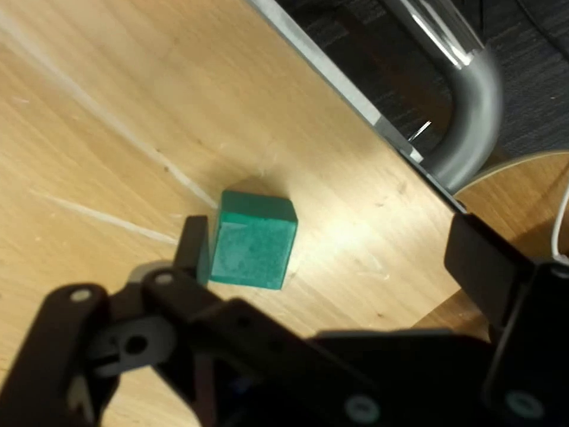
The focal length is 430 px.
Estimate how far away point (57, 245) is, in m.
0.201
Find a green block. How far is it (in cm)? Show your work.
Location: (256, 226)
Edge pixels: (248, 285), (260, 195)
Size in pixels = √((260 − 248)² + (285 − 195)²) = 91 px
Actual size ≈ 3.9 cm
Distance = focal length × actual size ÷ size in pixels = 430 × 3.9 ÷ 91 = 18.4 cm
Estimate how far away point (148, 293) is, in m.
0.108
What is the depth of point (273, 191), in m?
0.195
